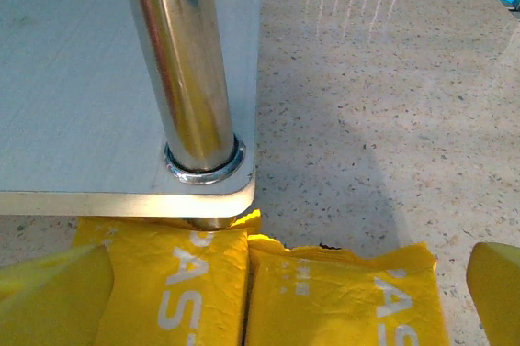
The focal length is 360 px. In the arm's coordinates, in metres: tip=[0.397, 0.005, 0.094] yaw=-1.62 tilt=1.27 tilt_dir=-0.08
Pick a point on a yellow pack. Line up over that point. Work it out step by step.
Yellow pack: pixel (317, 295)
Where the gripper would land: (275, 332)
Offset right in the image ~ 0.016 m
Offset up in the image ~ 0.013 m
Image right, in the arm's axes = (cos(yaw), sin(yaw)) = (cos(-1.62), sin(-1.62)) = (-0.049, -0.999)
Image up, in the arm's axes = (-sin(yaw), cos(yaw)) = (0.999, -0.049)
Move = offset right * image right + offset up * image up = 0.016 * (-0.049, -0.999) + 0.013 * (0.999, -0.049) = (0.012, -0.017) m
Goal = tip + move = (0.397, 0.005) + (0.012, -0.017) = (0.409, -0.012) m
Length of the move = sqrt(0.012**2 + (-0.017)**2) = 0.021 m
Lined up before moving (within 0.02 m)? 0.021 >= 0.02, so no
